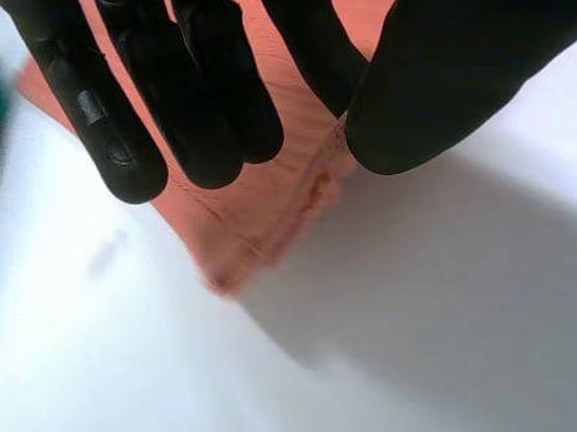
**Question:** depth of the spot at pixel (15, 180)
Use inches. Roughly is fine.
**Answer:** Maybe 13in.

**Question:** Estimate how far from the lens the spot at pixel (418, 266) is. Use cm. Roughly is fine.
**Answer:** Estimated at 16cm.

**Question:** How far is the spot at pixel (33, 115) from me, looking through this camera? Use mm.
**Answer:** Looks like 360mm.

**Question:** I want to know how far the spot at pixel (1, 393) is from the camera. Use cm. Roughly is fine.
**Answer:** That's 25cm.

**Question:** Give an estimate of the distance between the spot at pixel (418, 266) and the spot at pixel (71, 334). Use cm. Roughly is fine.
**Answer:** About 17cm, straight-line.

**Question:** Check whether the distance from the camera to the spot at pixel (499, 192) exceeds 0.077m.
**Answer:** yes

